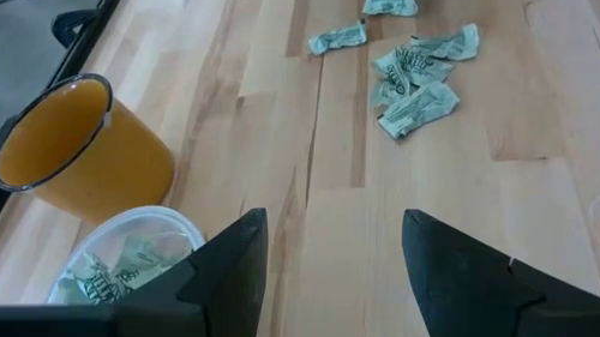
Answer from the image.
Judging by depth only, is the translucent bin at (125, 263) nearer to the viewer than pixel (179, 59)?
yes

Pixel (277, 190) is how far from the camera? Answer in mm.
about 312 mm

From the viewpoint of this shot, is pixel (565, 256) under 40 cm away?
yes

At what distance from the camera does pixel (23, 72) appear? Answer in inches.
about 101.1 in

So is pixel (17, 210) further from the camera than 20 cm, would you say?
yes

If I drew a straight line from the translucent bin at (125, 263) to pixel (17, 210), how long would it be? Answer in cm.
about 28.1 cm

